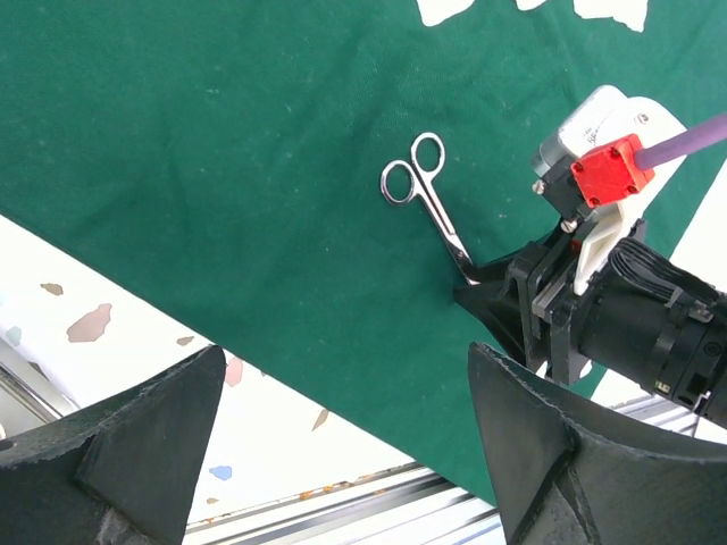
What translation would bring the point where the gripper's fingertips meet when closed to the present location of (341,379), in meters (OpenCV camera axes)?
(-0.011, 0.042, 0.135)

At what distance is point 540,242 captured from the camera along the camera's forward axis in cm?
23.7

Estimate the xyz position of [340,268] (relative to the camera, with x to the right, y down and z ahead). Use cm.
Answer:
(-1.8, -0.5, 26.4)

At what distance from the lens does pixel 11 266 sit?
0.177m

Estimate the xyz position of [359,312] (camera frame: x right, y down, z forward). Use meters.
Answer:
(-0.007, 0.023, 0.279)

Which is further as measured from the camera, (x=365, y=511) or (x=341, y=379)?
(x=365, y=511)

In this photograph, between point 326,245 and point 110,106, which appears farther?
point 326,245

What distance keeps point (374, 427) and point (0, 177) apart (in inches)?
9.76

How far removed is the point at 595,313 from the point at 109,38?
0.247m

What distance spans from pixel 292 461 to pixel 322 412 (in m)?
0.035

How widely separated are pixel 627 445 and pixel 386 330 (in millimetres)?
231

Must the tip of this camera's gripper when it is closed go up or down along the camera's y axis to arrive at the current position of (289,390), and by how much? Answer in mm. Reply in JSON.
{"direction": "down", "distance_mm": 44}

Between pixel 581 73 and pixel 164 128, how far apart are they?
313 millimetres

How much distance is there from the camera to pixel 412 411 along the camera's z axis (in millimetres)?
327

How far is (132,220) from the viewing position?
0.196 metres

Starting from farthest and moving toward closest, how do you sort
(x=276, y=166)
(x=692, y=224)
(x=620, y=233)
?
1. (x=692, y=224)
2. (x=276, y=166)
3. (x=620, y=233)

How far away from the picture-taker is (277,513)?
0.282m

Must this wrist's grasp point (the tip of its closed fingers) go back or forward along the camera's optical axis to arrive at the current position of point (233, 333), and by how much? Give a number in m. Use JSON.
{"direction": "forward", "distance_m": 0.087}

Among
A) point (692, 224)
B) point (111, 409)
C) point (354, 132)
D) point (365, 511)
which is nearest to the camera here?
point (111, 409)

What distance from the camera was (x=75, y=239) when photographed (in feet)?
0.610

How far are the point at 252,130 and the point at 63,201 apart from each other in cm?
8.8

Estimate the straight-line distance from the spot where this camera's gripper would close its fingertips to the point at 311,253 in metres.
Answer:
0.112

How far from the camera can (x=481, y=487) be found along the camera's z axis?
39.7 cm

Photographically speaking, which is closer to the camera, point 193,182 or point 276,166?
point 193,182

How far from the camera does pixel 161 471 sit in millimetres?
100

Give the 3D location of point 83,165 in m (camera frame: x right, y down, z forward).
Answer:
(-0.119, -0.046, 0.182)

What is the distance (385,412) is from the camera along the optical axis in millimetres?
312
